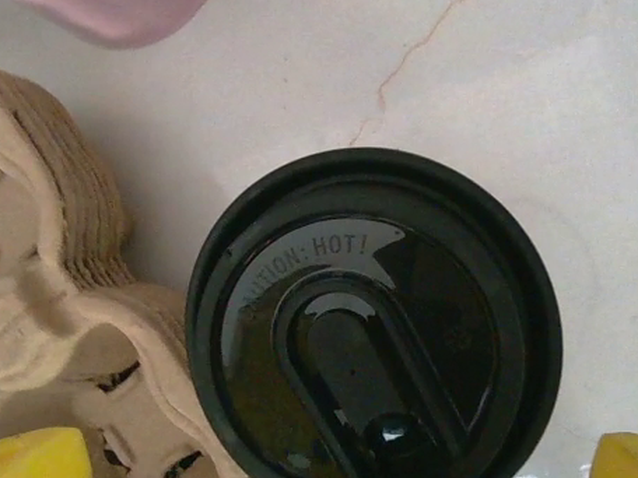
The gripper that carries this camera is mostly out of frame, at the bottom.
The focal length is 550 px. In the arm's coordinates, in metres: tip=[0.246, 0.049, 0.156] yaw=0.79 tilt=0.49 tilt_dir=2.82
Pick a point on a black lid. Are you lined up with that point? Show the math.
Black lid: at (377, 344)
Going straight down, the gripper lands at: (361, 420)
Error right in the image ≈ 0.003 m
Error up in the image ≈ 0.016 m
Image right, in the arm's axes = (cos(yaw), sin(yaw)) = (cos(0.79), sin(0.79)) = (0.704, 0.710)
Image up, in the arm's axes = (-sin(yaw), cos(yaw)) = (-0.710, 0.704)
Move = error right · image right + error up · image up = 0.003 · (0.704, 0.710) + 0.016 · (-0.710, 0.704) = (-0.009, 0.013) m
Target = tip + move = (0.246, 0.049) + (-0.009, 0.013) = (0.237, 0.062) m
Distance to move = √((-0.009)² + 0.013²) = 0.016 m
Lined up (within 0.02 m)? 0.016 < 0.02, so yes
